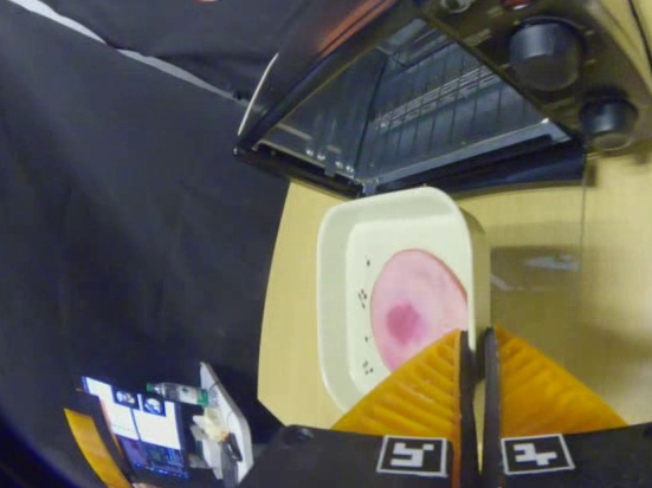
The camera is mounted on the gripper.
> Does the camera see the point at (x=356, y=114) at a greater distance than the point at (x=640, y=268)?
Yes
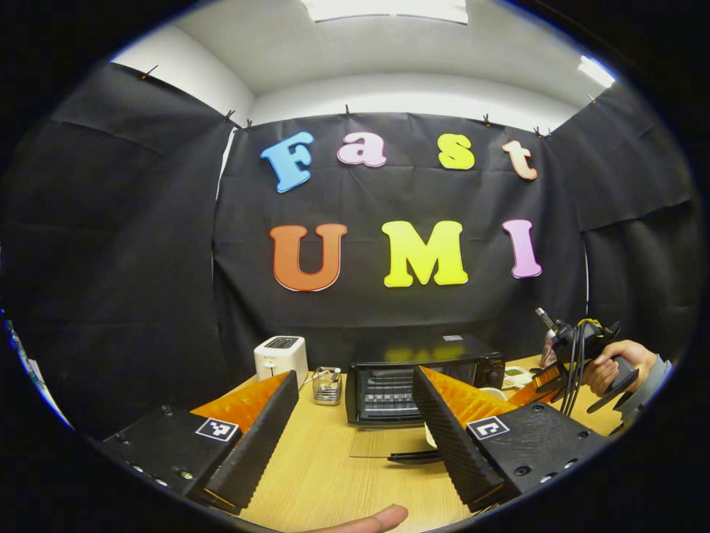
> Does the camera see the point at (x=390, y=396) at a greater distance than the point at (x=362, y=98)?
No
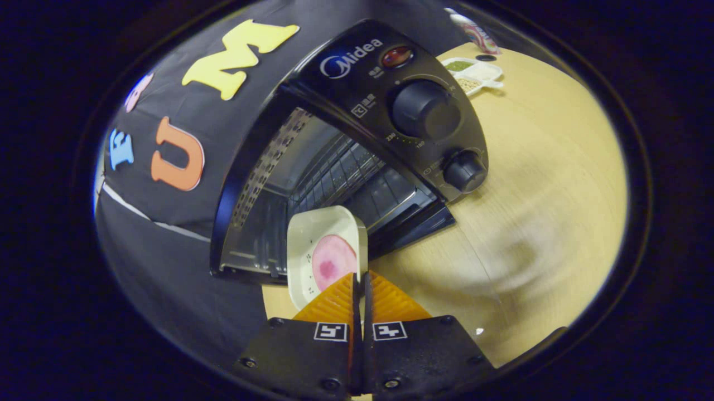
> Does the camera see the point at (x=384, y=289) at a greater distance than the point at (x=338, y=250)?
No
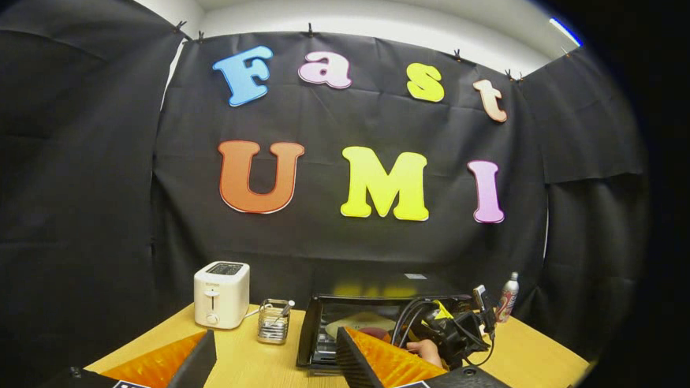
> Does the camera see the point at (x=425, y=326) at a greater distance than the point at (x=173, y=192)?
No
